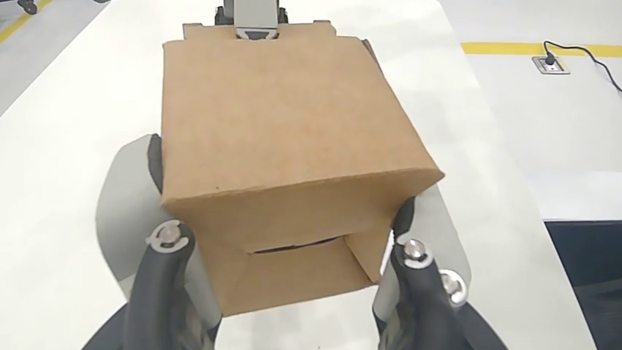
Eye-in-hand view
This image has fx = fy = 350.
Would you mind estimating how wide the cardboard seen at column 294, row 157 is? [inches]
3.3
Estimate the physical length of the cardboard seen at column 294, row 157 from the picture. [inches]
5.1
